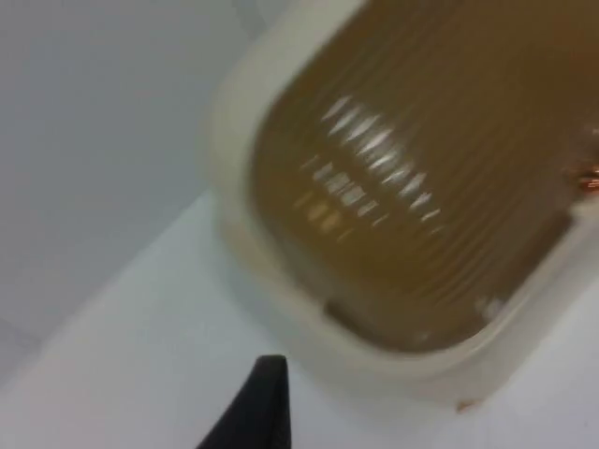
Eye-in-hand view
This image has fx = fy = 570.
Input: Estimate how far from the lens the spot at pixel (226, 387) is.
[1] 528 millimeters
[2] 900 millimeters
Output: 1
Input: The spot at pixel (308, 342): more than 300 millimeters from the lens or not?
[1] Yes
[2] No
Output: 1
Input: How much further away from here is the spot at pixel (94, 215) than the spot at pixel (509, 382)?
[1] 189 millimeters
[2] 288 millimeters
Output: 1
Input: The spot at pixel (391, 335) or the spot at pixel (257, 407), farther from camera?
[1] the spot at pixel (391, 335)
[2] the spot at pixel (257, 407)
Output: 1
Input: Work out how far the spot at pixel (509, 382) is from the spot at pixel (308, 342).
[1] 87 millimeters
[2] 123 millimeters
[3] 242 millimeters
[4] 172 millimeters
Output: 4
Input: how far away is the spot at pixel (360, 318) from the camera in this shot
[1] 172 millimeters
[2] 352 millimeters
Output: 2
